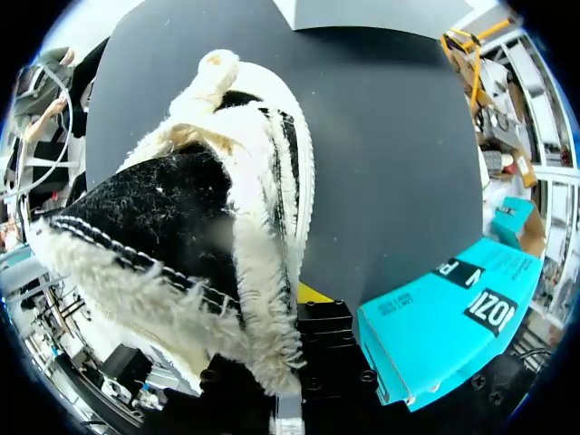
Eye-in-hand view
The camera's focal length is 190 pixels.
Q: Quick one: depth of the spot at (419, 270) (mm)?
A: 222 mm
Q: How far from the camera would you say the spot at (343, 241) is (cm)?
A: 21.1 cm
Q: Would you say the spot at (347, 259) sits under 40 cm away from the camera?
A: yes
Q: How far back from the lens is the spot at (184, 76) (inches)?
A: 6.7 in
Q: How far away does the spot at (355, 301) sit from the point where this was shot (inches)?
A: 8.9 in
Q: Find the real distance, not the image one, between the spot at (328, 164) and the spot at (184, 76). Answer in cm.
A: 21.9 cm
